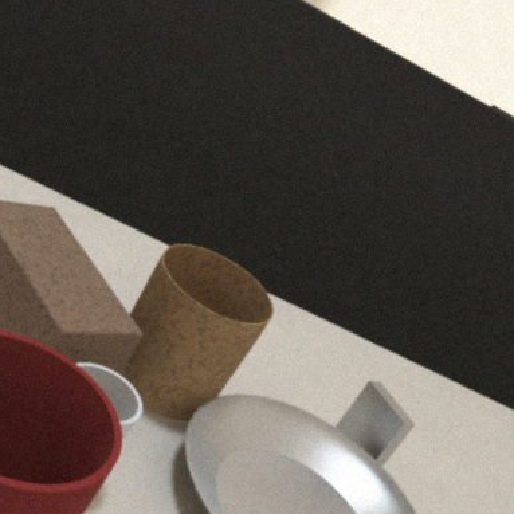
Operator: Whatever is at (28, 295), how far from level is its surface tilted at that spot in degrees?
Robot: 89°.
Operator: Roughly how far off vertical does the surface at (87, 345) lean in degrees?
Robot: 0°.
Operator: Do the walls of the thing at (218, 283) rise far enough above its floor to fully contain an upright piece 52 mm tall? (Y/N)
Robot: Y.
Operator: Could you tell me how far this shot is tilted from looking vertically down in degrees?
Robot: 67°.
